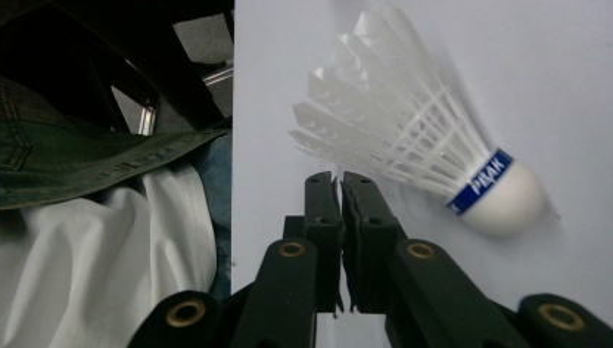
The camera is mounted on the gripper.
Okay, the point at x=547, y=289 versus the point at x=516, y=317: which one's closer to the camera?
The point at x=516, y=317.
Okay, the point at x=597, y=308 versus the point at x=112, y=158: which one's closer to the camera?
The point at x=597, y=308.
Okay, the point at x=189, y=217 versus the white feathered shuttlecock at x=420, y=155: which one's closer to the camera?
The white feathered shuttlecock at x=420, y=155.
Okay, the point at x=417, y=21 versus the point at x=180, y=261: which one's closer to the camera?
The point at x=417, y=21.
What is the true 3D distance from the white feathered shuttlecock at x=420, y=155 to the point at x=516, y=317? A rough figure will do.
67 mm.
